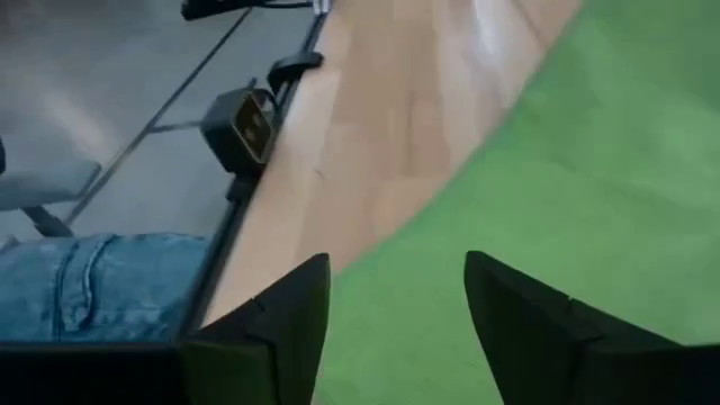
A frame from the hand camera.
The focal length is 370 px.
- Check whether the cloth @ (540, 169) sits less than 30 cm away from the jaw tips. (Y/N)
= Y
